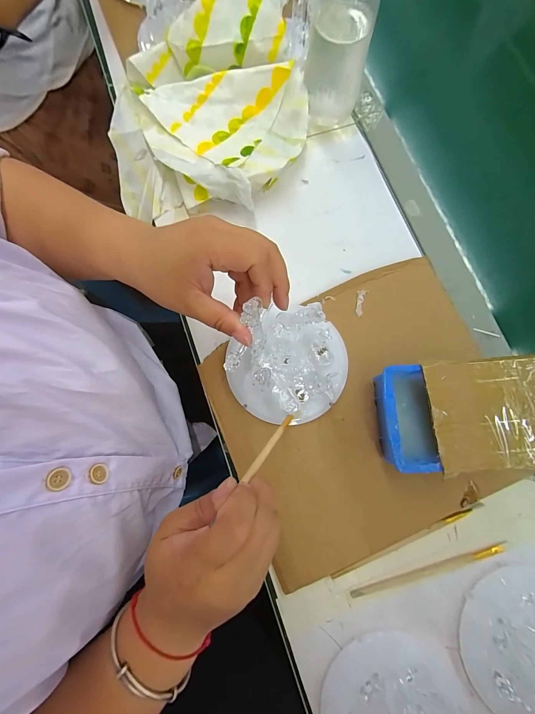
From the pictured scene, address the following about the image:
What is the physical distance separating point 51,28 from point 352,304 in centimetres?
69.3

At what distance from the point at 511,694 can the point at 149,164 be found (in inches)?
25.85

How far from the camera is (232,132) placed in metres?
0.371

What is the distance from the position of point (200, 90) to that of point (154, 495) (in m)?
0.456

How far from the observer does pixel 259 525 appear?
0.589 feet

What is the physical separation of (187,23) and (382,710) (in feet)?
2.378

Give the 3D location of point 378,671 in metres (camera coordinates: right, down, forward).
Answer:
(0.104, 0.294, 0.283)

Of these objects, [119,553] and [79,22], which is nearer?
[119,553]

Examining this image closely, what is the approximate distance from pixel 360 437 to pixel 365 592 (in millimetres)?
145

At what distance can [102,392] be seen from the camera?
0.689ft

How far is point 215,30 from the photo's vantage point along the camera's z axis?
0.363m

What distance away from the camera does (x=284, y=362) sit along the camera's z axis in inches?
12.46

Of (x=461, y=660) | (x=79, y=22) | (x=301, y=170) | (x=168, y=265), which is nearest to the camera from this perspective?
(x=168, y=265)

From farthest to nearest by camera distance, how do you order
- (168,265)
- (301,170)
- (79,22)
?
(79,22)
(301,170)
(168,265)

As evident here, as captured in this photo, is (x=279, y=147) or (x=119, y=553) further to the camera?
(x=279, y=147)

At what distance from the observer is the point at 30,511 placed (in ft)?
0.550

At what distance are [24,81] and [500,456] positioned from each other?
0.884 meters

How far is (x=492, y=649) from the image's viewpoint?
0.925ft

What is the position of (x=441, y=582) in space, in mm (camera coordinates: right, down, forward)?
(172, 223, 299)

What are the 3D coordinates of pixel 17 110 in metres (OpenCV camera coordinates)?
(-0.456, -0.449, 0.553)

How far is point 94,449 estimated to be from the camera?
20.8 centimetres

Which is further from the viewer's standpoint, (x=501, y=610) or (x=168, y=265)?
(x=501, y=610)

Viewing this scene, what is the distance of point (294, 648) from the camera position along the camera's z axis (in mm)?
291
